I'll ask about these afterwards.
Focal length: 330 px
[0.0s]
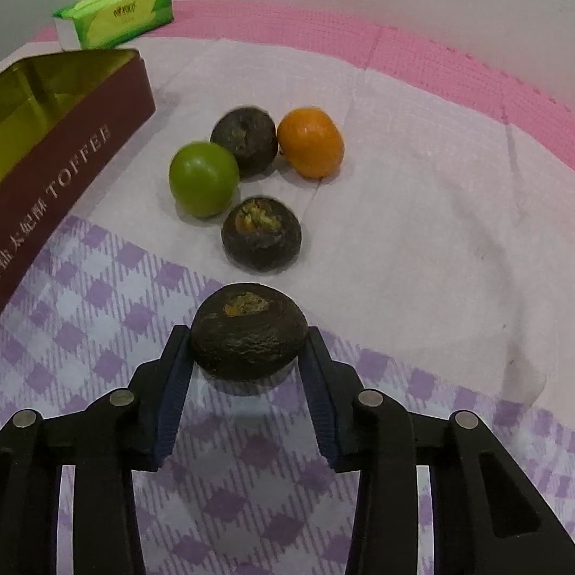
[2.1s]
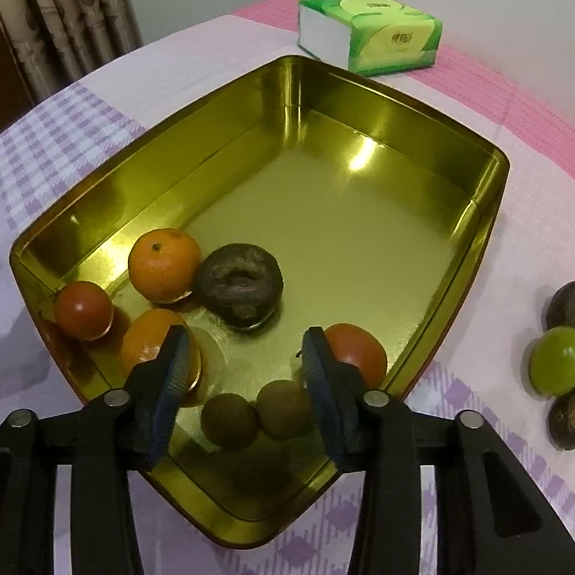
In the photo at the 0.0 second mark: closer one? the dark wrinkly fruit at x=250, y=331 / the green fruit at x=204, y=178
The dark wrinkly fruit
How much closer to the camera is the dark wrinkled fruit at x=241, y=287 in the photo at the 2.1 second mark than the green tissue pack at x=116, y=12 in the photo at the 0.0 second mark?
5.9 inches
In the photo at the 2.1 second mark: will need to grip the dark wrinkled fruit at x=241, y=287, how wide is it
1.6 inches
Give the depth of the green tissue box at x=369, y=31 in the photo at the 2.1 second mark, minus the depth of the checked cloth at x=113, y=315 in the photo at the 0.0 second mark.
3.6 inches
